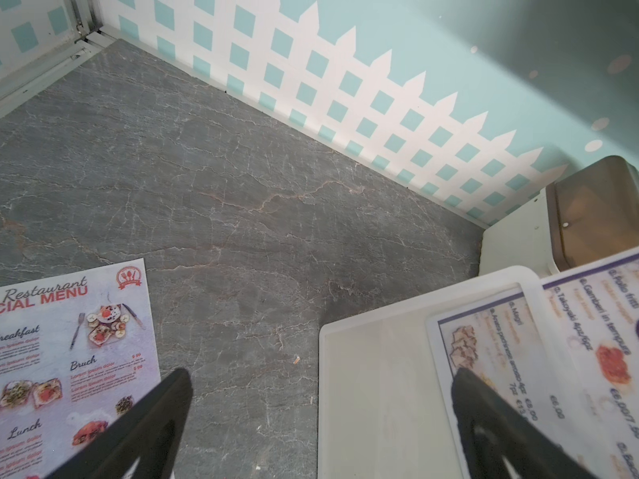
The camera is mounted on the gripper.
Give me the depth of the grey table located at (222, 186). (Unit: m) 0.358 meters
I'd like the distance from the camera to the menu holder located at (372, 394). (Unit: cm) 23.8 centimeters
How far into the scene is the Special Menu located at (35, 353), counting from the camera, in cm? 22.0 centimeters
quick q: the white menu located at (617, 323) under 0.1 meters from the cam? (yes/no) no
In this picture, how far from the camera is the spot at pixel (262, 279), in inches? 12.7 inches
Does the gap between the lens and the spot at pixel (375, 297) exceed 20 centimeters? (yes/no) yes
